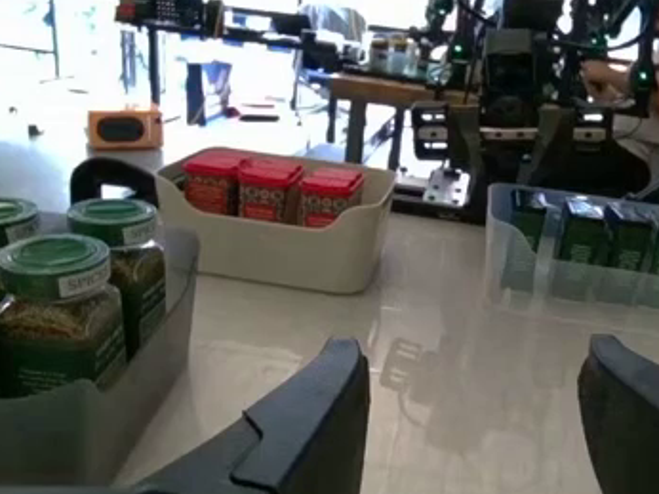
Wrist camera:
[INFO] the green-lidded jar seen at column 59, row 334 lateral side vs the fingertips: left
[INFO] fingertip advance needed to reach the green-lidded jar seen at column 59, row 334: 6 inches
